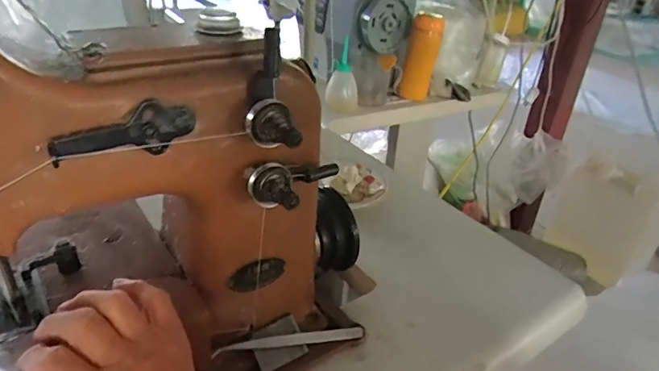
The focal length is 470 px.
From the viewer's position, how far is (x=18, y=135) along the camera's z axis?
24.4cm

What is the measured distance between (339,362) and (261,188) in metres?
0.20

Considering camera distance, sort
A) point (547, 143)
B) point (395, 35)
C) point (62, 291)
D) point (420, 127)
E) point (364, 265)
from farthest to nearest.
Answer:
1. point (547, 143)
2. point (420, 127)
3. point (395, 35)
4. point (364, 265)
5. point (62, 291)

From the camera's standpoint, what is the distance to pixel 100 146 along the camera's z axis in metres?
0.26

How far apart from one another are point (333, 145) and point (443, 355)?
377mm

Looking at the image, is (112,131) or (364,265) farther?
(364,265)

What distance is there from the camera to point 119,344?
0.28 meters

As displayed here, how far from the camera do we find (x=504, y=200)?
1688 millimetres

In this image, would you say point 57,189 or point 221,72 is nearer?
point 57,189

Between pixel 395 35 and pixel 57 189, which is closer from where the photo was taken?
pixel 57 189

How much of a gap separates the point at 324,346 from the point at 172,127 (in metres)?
0.25

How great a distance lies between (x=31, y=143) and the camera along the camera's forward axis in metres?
0.25

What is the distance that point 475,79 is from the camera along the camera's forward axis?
3.965ft

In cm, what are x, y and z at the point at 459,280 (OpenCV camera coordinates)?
(15.8, 11.5, 56.7)

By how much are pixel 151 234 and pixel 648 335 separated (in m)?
0.72

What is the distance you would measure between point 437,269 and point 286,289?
0.23m

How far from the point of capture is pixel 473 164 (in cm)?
152.1

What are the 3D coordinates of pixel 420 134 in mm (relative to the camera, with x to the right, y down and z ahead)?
(224, -125, 1143)

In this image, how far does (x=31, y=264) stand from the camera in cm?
34.7

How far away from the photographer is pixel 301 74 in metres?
0.33

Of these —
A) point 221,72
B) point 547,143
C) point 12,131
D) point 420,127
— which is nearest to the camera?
point 12,131

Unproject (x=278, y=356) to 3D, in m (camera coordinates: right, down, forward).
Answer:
(-0.045, 0.148, 0.406)

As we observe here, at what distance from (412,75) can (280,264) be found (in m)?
0.81
